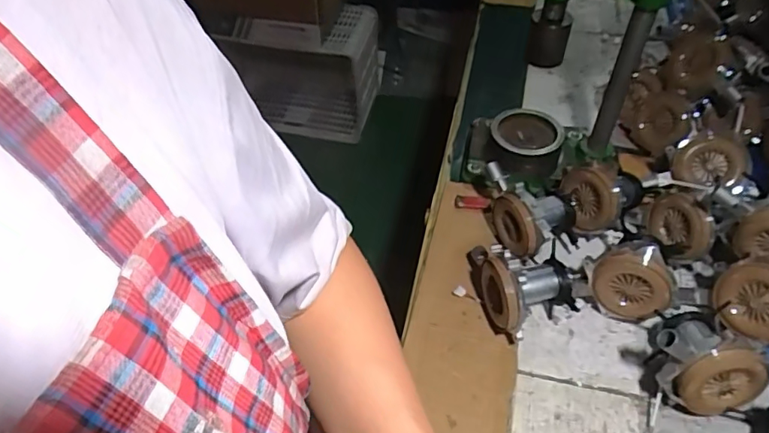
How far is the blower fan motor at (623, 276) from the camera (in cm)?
71.9
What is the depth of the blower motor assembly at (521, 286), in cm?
72.4
